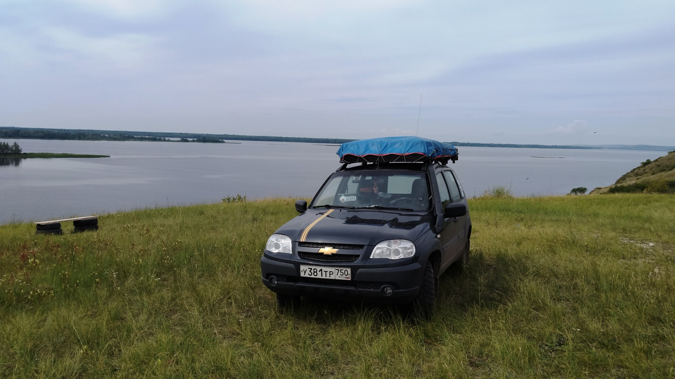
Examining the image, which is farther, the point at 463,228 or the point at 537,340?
the point at 463,228

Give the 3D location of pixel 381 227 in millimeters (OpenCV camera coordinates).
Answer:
(419, 363, 4066)

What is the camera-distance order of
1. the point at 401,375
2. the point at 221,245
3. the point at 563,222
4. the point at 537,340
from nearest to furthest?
1. the point at 401,375
2. the point at 537,340
3. the point at 221,245
4. the point at 563,222

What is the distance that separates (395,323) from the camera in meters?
3.94

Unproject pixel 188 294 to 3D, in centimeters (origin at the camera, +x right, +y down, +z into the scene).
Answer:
(-168, 119, 488)

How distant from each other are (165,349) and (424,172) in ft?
10.6

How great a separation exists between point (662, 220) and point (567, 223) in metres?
2.37

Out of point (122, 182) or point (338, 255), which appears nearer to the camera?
point (338, 255)

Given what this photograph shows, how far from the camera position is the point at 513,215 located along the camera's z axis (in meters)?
12.1

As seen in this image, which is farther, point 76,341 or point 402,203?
point 402,203

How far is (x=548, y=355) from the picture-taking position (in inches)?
138

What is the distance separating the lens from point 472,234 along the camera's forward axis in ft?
29.8

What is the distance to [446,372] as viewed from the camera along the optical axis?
3.17 m

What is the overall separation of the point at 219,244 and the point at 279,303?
3064mm

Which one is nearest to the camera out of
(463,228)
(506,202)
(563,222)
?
(463,228)

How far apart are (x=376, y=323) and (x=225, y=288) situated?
1920mm

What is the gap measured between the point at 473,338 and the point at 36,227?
9697 mm

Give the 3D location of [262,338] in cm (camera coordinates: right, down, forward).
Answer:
(-66, 133, 383)

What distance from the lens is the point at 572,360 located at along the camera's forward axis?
3355 millimetres

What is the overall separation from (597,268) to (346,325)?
3695mm

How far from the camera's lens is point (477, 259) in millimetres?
6770

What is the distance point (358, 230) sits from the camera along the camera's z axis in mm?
4023

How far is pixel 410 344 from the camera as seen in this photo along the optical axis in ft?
11.8
